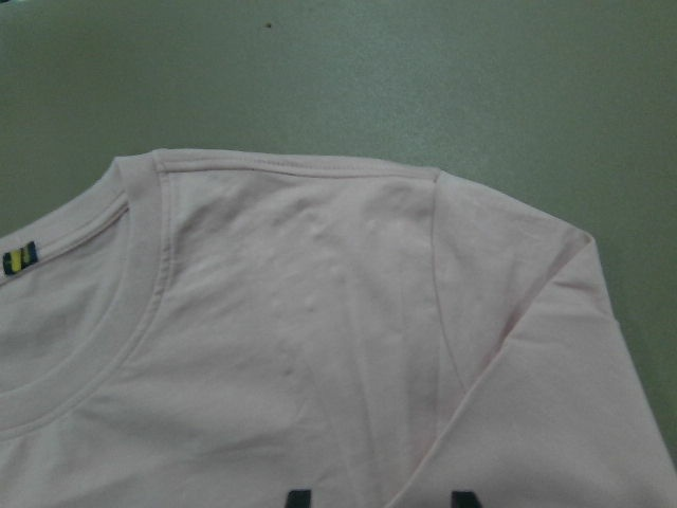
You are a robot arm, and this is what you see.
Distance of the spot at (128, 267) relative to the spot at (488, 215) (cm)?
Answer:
Around 16.2 cm.
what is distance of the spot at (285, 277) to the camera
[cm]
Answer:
Around 21.4 cm.
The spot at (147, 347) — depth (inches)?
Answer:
Around 8.3 in.
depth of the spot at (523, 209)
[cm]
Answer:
Around 21.0 cm.
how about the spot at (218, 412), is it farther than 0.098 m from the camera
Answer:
Yes.
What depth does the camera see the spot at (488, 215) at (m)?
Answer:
Around 0.210 m.
